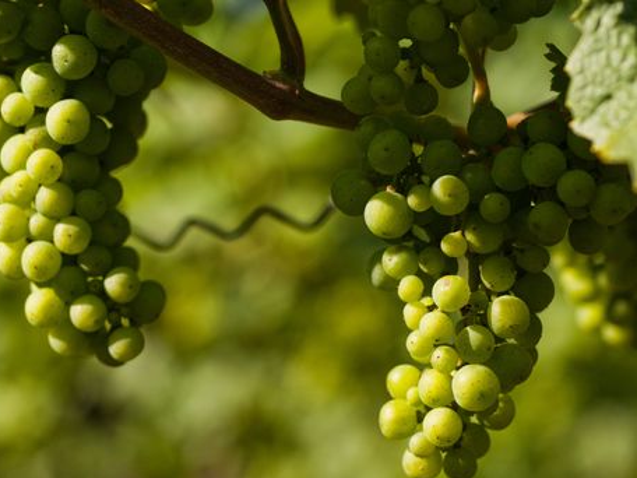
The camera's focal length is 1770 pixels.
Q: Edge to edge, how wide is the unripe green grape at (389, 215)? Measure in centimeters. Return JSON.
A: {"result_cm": 1.4}
